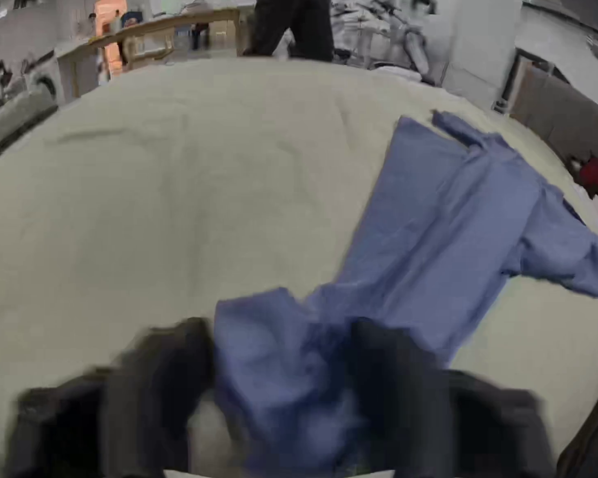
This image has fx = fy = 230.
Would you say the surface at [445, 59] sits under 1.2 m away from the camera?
No
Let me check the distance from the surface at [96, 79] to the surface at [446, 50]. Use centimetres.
437.6 cm
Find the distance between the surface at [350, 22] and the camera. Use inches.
116.7 in
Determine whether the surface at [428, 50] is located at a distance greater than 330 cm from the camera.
No
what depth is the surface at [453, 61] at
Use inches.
81.9 in
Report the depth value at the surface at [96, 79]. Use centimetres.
130.9 cm
